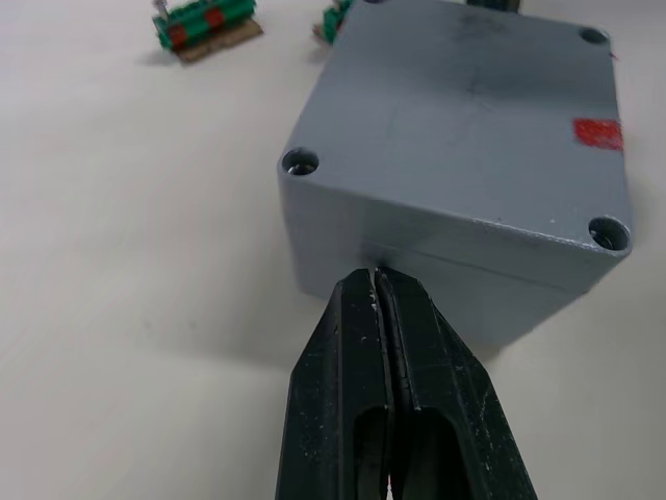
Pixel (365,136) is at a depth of 8.8 cm.
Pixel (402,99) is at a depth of 9.5 cm.
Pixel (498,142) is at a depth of 8.8 cm.
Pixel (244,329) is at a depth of 13.2 cm.
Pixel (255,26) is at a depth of 20.5 cm.
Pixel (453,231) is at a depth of 8.1 cm.
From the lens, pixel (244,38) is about 20.3 cm away.
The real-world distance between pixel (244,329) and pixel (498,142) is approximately 9.2 cm.
